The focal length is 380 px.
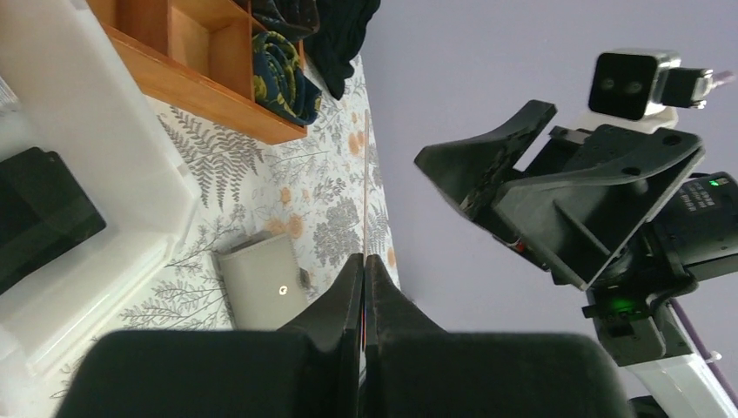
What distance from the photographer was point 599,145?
0.753 feet

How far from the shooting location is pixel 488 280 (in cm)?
77.4

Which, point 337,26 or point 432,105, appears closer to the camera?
point 337,26

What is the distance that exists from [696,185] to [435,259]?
56.9 centimetres

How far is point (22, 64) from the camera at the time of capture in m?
0.188

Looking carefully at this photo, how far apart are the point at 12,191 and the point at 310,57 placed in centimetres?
40.7

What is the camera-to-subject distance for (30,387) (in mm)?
166

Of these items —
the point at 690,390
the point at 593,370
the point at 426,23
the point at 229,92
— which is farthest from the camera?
the point at 426,23

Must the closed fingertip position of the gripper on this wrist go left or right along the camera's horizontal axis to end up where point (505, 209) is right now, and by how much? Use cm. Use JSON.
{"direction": "right", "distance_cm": 6.4}

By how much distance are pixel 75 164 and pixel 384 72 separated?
2.089ft

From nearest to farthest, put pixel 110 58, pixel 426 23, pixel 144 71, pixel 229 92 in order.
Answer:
pixel 110 58 < pixel 144 71 < pixel 229 92 < pixel 426 23

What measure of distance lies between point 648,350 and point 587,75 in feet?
1.706

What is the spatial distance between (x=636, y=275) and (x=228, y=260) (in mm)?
332

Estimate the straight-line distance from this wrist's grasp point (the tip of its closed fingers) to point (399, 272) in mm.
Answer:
706

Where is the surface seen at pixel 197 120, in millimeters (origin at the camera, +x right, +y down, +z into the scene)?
(-154, -82, 329)

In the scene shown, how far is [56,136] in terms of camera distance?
0.699 ft

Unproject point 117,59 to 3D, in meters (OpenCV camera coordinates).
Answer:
(-0.127, -0.077, 0.185)

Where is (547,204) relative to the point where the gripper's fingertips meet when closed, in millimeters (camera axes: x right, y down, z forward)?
(88, -23, 32)

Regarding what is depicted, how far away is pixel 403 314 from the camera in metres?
0.084

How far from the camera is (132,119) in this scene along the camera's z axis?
0.195 metres

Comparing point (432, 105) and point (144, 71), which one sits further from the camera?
point (432, 105)

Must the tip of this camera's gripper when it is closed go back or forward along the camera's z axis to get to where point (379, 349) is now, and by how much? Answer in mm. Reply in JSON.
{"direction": "back", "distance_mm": 110}

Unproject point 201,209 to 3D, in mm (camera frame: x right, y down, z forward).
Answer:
(-146, -3, 321)

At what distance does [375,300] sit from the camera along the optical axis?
9.3 cm

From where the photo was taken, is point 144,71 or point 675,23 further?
point 675,23

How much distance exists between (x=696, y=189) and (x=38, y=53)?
15.63 inches

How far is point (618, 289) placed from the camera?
29.6 centimetres
